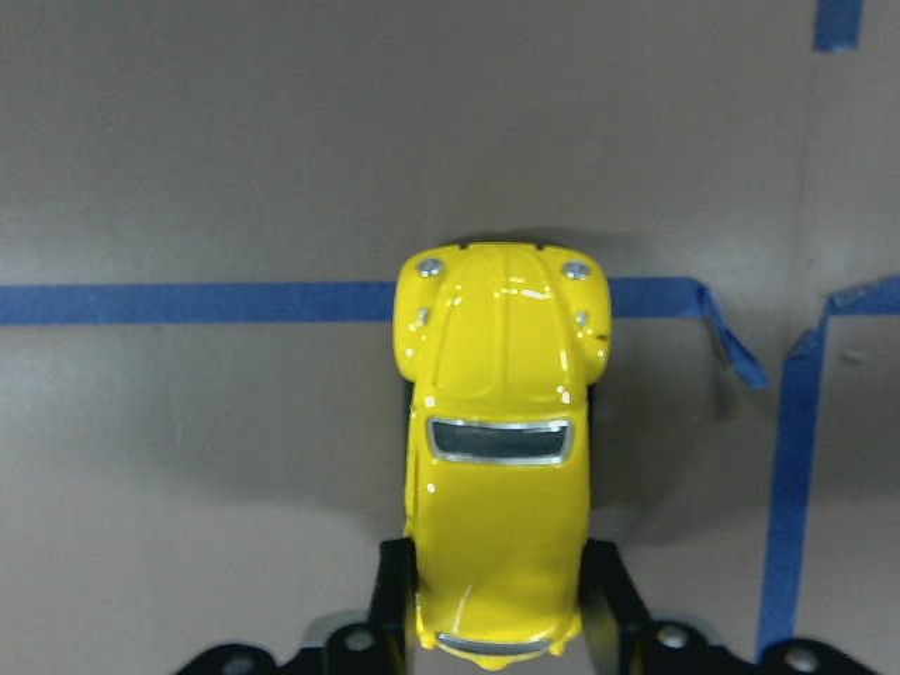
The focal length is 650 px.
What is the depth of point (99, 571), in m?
0.180
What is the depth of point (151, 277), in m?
0.161
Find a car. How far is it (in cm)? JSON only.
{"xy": [501, 449], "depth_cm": 13.5}
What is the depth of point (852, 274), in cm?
15.9
